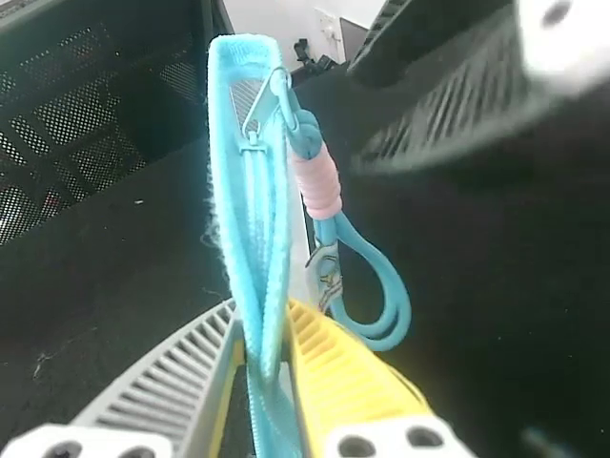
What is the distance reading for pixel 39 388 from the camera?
1.245 ft

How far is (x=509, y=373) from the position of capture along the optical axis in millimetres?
269

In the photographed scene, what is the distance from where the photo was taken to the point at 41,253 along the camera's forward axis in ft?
1.701

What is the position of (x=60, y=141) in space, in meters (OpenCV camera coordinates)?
(-0.356, -0.124, 0.663)

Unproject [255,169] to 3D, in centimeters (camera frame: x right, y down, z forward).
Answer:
(-1.2, -1.7, 13.7)

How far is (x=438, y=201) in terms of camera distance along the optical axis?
380 millimetres

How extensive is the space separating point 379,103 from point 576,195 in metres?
0.235

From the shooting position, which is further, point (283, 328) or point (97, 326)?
point (97, 326)

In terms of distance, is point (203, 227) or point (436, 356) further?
point (203, 227)

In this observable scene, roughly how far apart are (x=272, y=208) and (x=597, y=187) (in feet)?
1.055

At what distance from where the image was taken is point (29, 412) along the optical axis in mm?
366

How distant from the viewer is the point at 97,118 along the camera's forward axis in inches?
26.01

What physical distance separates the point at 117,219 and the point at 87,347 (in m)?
0.168

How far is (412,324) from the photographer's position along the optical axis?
0.310 meters

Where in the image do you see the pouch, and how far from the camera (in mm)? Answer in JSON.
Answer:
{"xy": [251, 191], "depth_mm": 136}

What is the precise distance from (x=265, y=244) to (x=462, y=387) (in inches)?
8.11

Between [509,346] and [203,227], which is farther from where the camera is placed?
[203,227]

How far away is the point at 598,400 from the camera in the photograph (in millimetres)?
246
